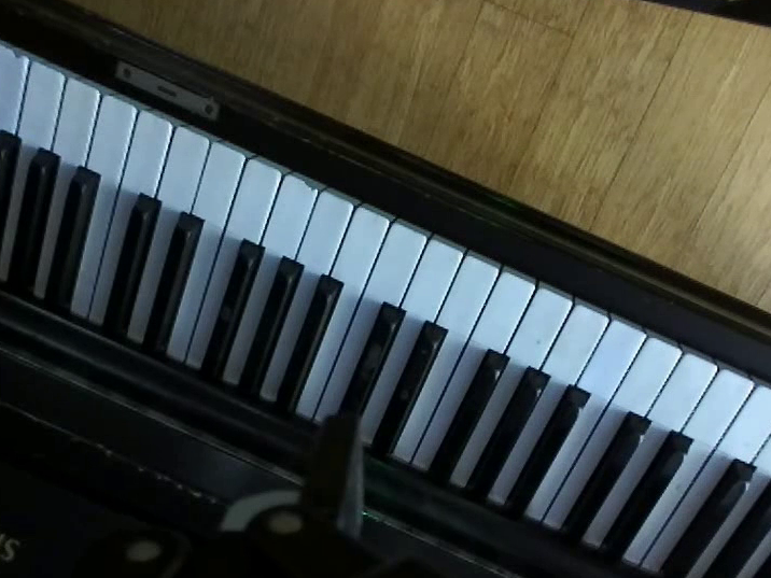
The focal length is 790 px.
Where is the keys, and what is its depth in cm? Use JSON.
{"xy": [393, 262], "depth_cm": 47.9}
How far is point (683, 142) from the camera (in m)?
1.179
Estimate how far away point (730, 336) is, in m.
0.469
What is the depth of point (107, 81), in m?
0.478
